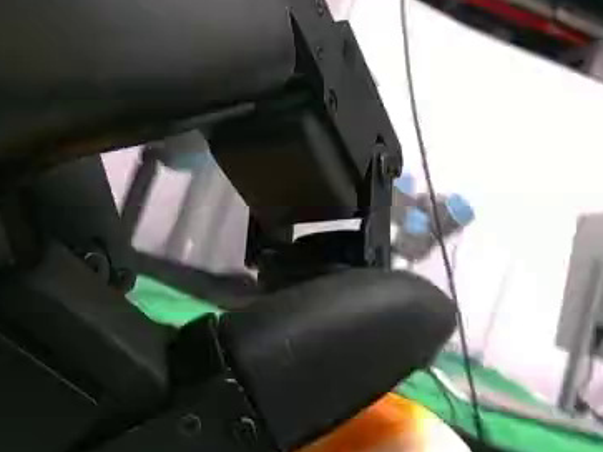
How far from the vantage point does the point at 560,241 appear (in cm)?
190.3

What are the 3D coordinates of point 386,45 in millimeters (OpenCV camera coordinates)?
(247, -525, 1937)

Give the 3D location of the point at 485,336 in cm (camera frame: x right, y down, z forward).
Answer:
(52.7, 31.8, 185.6)

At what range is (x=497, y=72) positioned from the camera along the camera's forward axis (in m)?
1.944

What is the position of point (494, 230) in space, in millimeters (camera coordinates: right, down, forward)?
(559, 14, 1901)

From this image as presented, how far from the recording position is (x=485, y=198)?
1909 millimetres

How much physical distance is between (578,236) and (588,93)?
2.135ft

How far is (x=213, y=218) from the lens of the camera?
1.694m

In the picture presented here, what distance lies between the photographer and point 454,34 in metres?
1.957

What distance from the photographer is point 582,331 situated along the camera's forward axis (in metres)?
1.280

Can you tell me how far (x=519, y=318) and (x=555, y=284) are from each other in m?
0.147

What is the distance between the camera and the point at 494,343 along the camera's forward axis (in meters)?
1.855

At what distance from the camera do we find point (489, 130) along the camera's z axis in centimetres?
192.7

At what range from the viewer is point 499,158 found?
1921mm
